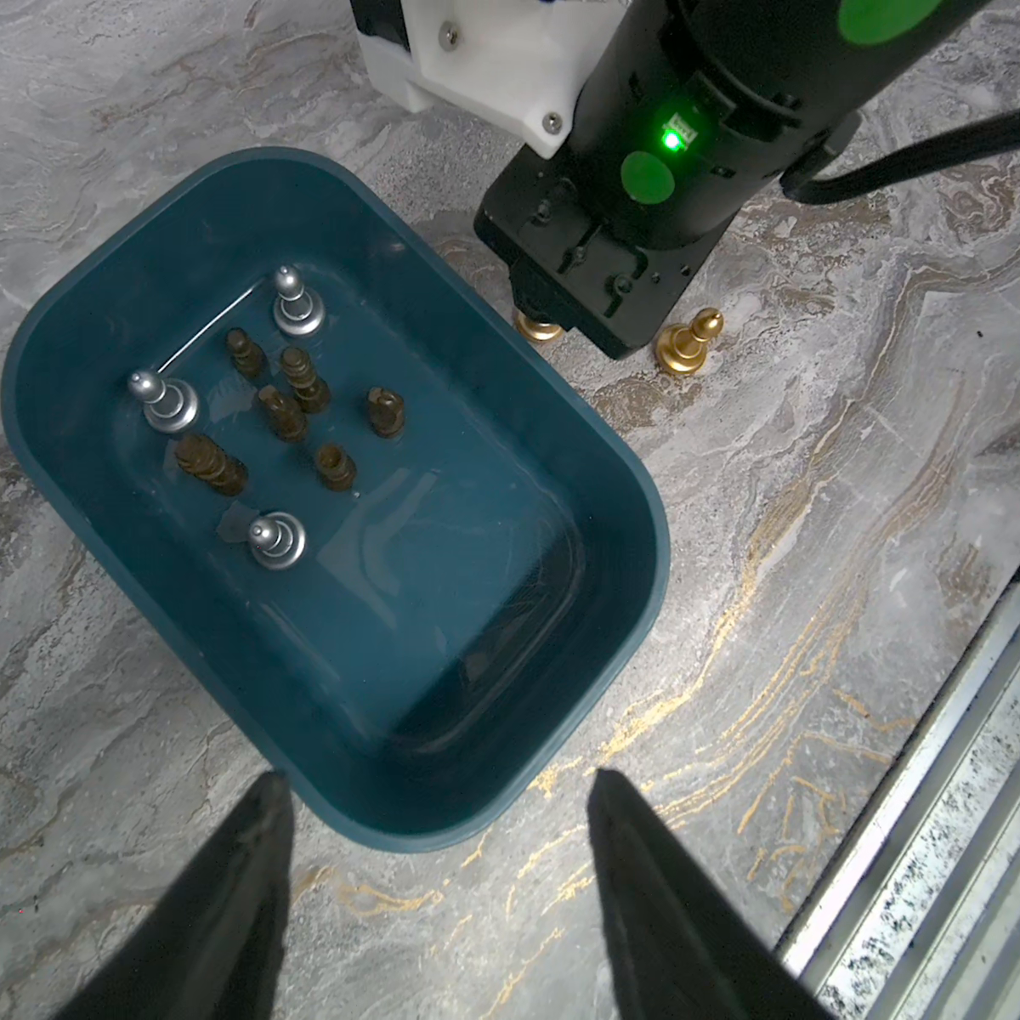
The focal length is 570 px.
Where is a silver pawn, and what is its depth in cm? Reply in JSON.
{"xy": [166, 398], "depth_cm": 25.7}
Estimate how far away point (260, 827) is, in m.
0.081
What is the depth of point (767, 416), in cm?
29.0
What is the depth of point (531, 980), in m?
0.235
